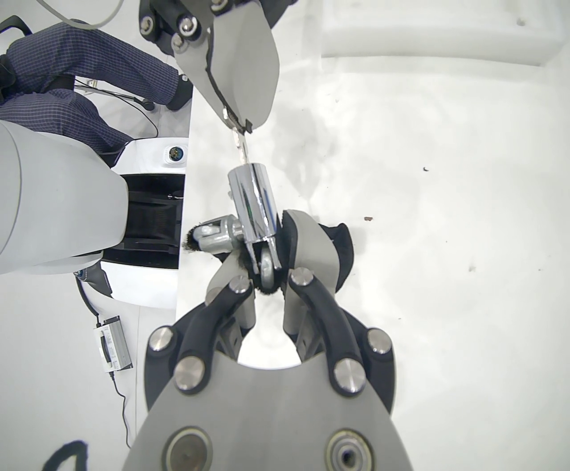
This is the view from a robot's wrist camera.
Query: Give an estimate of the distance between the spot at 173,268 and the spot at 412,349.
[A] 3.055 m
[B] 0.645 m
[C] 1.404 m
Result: [B]
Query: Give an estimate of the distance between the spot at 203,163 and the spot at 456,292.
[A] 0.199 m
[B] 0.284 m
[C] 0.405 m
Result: [C]
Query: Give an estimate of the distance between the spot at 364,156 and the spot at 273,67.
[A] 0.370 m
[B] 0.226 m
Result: [B]
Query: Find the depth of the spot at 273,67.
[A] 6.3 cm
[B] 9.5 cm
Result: [B]
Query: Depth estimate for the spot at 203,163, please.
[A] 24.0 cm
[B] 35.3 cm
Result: [B]
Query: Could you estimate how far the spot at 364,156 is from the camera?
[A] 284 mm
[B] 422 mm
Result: [A]
